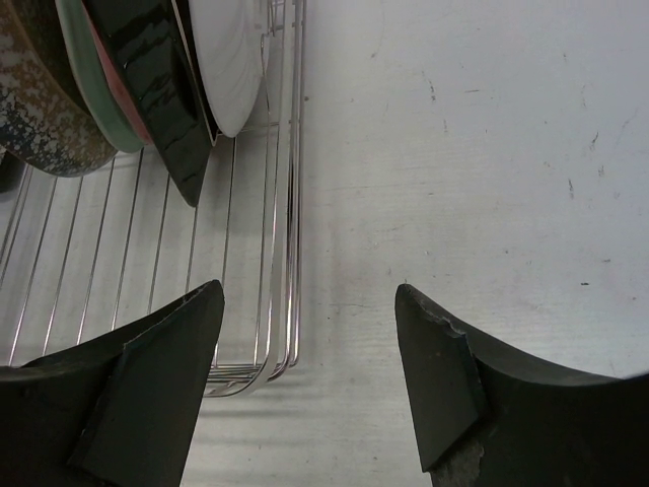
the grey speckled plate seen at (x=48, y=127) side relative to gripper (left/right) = left
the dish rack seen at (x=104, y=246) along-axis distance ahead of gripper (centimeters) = 14.6
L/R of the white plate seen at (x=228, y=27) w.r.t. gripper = left
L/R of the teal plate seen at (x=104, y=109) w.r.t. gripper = left
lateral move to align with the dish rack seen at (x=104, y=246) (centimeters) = 19.5 to the left
